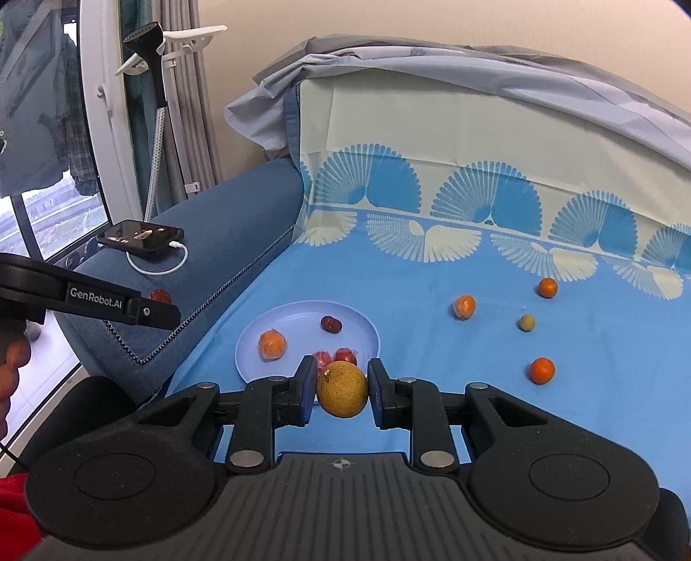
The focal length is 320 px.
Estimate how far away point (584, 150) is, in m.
0.557
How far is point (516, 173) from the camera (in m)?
0.647
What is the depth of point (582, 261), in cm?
60.4
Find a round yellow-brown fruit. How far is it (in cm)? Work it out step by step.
Pixel: (343, 388)
Edges: (342, 360), (342, 418)
Apparent span = 418 - 360 = 58 px
True span ≈ 2.4 cm
Depth = focal length * true span / apparent span = 320 * 2.4 / 58 = 13.2 cm
